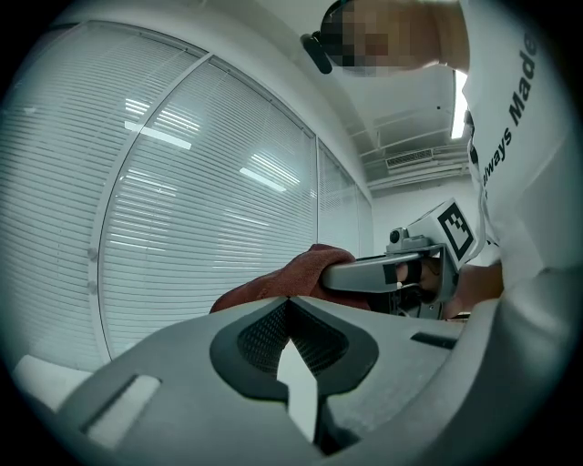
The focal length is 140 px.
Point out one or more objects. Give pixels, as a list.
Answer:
- window blinds (200,227)

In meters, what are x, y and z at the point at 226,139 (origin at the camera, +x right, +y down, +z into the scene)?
(-0.317, -0.439, 0.546)

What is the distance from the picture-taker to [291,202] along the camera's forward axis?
847 millimetres

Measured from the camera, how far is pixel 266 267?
26.76 inches

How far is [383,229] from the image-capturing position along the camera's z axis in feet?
9.538

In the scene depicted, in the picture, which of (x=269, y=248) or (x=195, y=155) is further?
(x=269, y=248)

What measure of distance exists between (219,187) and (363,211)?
2410mm

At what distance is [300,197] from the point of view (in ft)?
3.010

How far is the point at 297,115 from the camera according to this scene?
0.953 meters

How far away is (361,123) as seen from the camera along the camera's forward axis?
6.805ft

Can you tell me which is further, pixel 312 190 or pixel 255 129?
pixel 312 190

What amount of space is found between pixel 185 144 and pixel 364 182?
10.258ft

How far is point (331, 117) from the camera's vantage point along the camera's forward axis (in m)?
1.660

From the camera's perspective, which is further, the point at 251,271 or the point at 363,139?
the point at 363,139

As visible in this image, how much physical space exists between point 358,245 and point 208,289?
6.157 ft

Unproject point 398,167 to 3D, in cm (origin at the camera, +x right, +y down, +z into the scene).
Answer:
(226.8, -139.4, 237.0)

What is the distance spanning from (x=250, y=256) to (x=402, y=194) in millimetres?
3962

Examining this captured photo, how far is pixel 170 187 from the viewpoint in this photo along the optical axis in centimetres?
38.5
